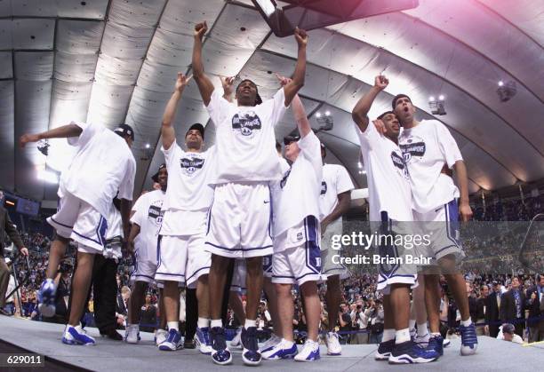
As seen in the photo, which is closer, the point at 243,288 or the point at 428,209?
the point at 428,209

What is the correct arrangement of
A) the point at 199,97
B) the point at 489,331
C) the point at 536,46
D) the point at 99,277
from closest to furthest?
the point at 99,277 → the point at 489,331 → the point at 536,46 → the point at 199,97

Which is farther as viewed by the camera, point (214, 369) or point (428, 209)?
point (428, 209)

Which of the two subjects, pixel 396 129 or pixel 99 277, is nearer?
pixel 396 129

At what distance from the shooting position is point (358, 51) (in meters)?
15.8

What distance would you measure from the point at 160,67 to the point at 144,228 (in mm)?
13050

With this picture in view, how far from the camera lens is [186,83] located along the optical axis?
4082 millimetres

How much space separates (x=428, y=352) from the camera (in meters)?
2.98

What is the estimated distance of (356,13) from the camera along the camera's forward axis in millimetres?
9281

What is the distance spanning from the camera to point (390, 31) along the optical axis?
47.9 feet

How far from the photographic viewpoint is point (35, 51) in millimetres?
16375

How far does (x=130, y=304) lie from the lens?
14.8 feet

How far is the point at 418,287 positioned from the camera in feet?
12.2

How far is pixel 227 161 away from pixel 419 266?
1469mm

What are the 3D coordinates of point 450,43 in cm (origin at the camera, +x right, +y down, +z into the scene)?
(542, -432, 1525)

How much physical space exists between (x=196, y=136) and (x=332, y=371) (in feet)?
7.71

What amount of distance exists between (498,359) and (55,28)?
15.8m

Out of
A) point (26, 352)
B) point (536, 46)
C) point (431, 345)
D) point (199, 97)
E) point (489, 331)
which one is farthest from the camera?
point (199, 97)

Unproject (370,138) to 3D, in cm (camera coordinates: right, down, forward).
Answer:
(67, -33, 340)

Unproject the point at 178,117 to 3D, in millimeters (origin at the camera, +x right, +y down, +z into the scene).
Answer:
(-3665, -2675, 19609)

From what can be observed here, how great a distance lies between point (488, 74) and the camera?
1619cm

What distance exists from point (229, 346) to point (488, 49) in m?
13.7

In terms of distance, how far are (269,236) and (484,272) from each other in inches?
706
